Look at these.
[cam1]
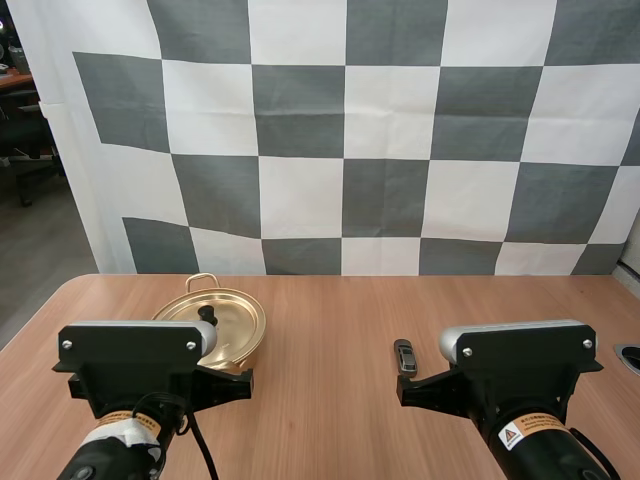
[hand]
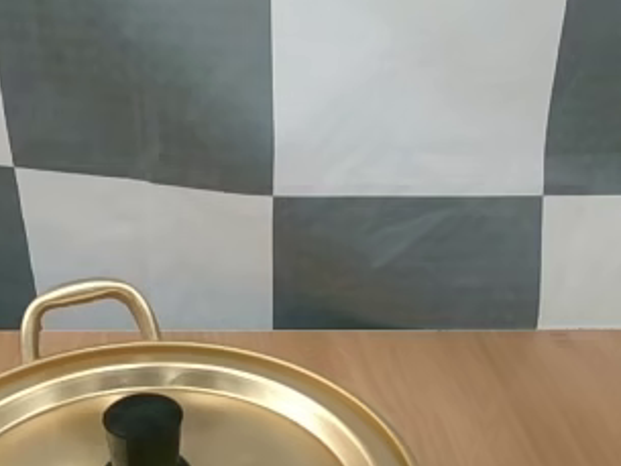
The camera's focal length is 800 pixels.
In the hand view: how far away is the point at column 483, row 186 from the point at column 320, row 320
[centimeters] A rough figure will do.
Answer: 12
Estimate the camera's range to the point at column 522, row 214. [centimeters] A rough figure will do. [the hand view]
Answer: 47
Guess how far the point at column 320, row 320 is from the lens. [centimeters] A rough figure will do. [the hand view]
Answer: 47
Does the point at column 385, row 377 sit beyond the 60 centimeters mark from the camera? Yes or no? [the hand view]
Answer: No.
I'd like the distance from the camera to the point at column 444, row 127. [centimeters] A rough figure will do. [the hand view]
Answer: 46
